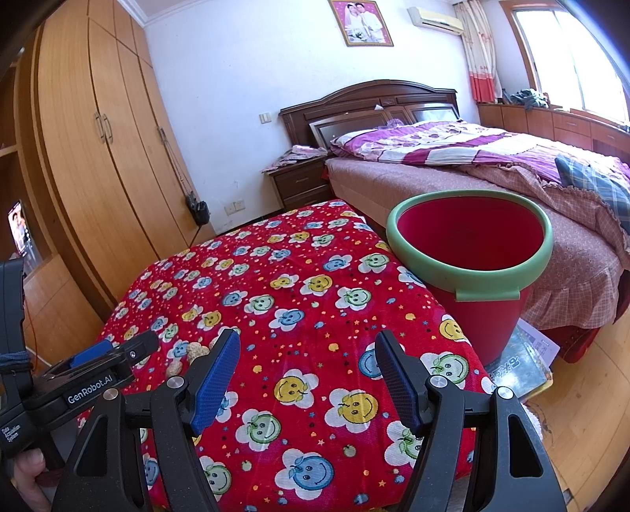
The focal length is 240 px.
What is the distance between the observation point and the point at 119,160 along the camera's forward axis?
707 mm

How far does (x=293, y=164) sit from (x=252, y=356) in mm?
1736

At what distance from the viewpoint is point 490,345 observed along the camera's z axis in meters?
0.278

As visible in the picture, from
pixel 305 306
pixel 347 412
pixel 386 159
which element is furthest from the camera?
pixel 386 159

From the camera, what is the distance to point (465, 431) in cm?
10.9

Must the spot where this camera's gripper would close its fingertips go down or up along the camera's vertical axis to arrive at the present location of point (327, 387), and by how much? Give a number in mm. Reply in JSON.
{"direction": "down", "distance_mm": 56}

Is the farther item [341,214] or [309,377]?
[341,214]

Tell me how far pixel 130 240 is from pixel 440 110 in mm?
2968

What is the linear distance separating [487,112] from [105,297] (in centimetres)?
386.6

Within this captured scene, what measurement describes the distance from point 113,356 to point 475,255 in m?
0.519

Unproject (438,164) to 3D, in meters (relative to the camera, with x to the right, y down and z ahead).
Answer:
(0.585, -0.478, 0.923)

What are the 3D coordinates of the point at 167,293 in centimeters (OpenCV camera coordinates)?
(-26.7, 4.5, 40.4)

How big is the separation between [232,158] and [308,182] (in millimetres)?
702

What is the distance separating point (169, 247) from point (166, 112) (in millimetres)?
1378

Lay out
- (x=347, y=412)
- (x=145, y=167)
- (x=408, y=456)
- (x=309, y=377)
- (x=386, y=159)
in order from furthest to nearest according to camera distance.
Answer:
(x=386, y=159) > (x=145, y=167) > (x=309, y=377) > (x=347, y=412) > (x=408, y=456)

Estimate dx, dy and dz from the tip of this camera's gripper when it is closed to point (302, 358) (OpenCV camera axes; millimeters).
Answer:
(-7, 42, 76)

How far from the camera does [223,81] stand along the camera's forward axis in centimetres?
151.2

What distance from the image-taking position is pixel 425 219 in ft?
1.252

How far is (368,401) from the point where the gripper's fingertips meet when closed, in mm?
75

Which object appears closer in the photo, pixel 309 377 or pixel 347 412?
pixel 347 412

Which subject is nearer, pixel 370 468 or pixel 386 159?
pixel 370 468

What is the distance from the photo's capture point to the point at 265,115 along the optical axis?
174.9 centimetres

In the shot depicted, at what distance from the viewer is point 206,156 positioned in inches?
69.90

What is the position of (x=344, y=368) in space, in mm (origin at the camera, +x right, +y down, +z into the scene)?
(28, 80, 183)

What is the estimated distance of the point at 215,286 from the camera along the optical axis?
37.8 centimetres

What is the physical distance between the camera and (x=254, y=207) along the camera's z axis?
2.087m

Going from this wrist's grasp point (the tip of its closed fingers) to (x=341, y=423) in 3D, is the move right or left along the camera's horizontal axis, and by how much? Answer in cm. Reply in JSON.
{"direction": "right", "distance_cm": 2.2}
